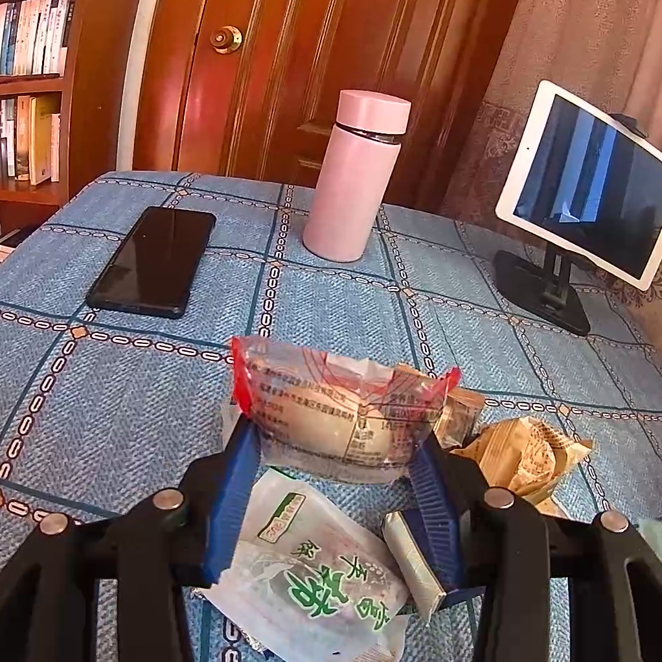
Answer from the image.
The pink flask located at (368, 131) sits 12.1 in from the camera.
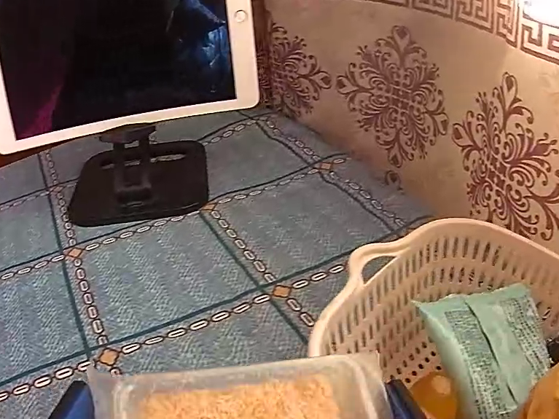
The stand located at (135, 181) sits 15.9 in from the camera.
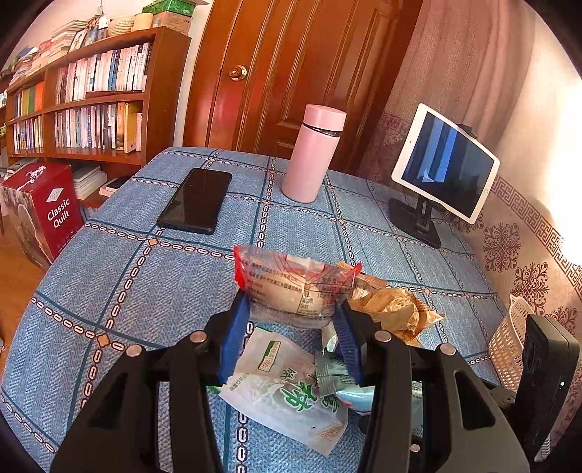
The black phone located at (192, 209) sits 10.9 in from the camera.
